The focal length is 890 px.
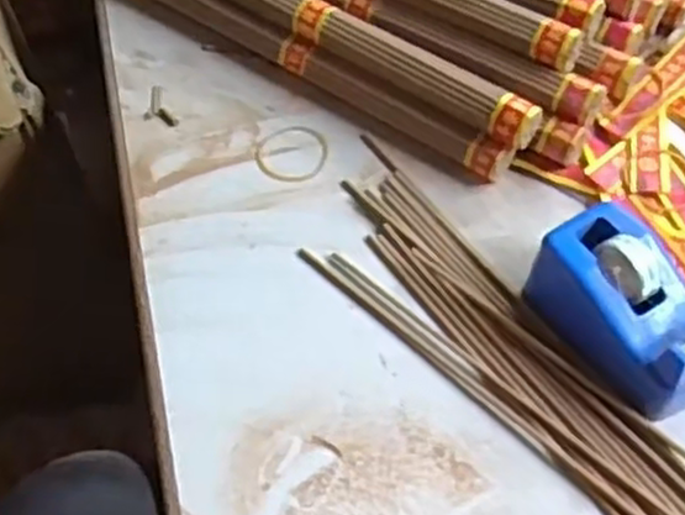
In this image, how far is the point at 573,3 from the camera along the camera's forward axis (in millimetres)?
529

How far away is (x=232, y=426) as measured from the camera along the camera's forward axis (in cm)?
44.6

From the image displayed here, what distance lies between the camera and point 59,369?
0.854 meters

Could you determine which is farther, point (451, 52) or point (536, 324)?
point (451, 52)

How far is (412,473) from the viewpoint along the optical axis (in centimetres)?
43.6

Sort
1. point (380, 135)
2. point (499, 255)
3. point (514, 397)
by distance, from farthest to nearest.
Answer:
point (380, 135) > point (499, 255) > point (514, 397)

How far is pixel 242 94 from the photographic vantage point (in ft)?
1.908

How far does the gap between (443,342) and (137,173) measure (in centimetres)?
21.5

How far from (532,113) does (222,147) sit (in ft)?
0.625

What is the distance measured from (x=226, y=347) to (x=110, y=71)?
0.767 ft

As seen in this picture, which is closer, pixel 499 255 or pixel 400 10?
pixel 499 255

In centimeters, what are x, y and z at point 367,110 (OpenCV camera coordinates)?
(1.6, -9.4, 56.4)

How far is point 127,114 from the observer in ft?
1.865

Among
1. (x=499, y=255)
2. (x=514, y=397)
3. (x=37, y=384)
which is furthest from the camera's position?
(x=37, y=384)

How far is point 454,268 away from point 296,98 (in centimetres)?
16.3

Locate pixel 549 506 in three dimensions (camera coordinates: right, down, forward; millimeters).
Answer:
(97, 117, 423)

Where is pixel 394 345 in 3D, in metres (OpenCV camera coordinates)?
(0.028, 0.047, 0.475)

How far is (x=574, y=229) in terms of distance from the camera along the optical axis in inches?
18.07

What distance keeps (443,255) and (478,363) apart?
69 millimetres

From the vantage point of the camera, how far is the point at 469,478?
0.433 metres

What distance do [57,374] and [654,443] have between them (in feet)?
1.959

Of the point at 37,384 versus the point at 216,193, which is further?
the point at 37,384

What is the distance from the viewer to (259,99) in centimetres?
57.7
